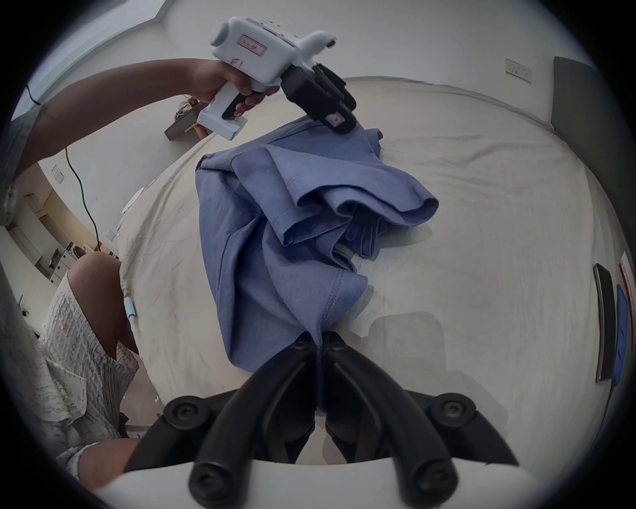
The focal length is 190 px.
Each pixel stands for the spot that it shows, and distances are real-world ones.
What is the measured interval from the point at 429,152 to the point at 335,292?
0.836 ft

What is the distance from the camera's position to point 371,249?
0.492ft

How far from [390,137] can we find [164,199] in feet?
1.89

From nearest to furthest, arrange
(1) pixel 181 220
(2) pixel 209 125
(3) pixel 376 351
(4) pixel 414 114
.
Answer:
(3) pixel 376 351, (2) pixel 209 125, (1) pixel 181 220, (4) pixel 414 114

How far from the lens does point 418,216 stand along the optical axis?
0.13 m

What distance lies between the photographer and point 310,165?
0.14 meters

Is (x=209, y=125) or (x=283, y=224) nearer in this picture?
(x=283, y=224)

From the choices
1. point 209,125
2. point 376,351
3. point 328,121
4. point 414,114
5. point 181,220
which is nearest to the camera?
point 376,351

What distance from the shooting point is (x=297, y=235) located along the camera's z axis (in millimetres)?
139

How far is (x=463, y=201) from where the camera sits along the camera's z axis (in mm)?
157

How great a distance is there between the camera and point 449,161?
198 millimetres

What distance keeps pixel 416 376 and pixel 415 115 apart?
48.8 cm

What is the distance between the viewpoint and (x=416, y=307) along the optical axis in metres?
0.12

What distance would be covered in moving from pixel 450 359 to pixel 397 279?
71 millimetres

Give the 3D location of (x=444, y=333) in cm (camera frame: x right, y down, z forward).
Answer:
(8.7, 5.4, 10.3)

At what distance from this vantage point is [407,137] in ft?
0.84

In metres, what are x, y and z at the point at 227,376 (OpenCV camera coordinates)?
(-0.074, 0.099, 0.121)

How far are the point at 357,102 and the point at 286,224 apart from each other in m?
0.58

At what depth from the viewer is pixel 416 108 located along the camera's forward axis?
1.143 ft

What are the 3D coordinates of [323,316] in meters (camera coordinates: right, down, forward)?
(0.003, 0.035, 0.104)

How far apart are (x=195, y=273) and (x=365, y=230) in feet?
0.64

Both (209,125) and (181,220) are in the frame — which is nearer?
(209,125)
